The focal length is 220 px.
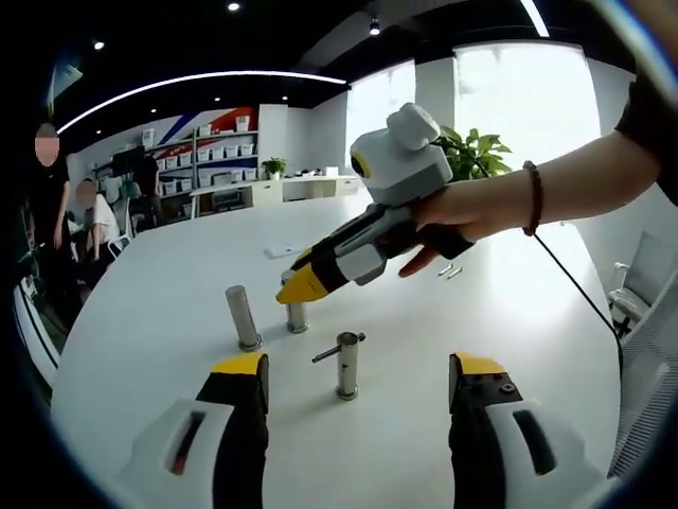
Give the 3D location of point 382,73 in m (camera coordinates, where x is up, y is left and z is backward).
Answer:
(3.193, -0.510, -2.883)

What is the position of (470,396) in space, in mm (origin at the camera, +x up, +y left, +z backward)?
(-53, -45, -66)

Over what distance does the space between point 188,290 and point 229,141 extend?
5325mm

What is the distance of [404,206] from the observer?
17.5 centimetres

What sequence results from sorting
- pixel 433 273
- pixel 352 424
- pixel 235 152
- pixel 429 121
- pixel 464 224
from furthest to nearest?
pixel 235 152 > pixel 433 273 > pixel 464 224 > pixel 429 121 > pixel 352 424

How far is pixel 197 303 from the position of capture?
252 millimetres

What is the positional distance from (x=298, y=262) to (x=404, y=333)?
134mm

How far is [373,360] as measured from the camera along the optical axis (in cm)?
19.3

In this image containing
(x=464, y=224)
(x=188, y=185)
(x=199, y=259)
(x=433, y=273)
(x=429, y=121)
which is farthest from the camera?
(x=188, y=185)

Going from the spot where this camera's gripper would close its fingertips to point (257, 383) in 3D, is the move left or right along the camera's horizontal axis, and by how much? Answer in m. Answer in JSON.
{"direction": "left", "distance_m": 0.043}

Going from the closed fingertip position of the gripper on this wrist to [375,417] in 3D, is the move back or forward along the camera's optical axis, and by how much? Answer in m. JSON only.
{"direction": "forward", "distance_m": 0.021}

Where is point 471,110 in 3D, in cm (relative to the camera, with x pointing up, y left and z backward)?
(174.8, -140.4, -195.7)

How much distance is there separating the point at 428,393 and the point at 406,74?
387.3cm

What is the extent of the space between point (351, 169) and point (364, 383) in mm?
4350

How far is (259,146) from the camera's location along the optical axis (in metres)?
4.48

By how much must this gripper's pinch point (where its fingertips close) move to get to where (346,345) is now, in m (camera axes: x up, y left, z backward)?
(0.006, 0.007, -0.015)

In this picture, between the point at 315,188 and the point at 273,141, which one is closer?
the point at 315,188

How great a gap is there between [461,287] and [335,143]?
4.77 meters

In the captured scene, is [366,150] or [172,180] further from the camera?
[172,180]

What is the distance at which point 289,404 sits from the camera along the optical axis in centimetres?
14.4

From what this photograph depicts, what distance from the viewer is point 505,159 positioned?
72.26 inches

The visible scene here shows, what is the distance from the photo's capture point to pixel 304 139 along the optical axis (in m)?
5.07

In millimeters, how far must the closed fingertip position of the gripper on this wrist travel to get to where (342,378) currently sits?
40

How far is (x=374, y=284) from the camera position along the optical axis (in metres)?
0.32

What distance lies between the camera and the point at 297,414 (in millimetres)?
136

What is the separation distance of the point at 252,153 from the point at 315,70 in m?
2.37
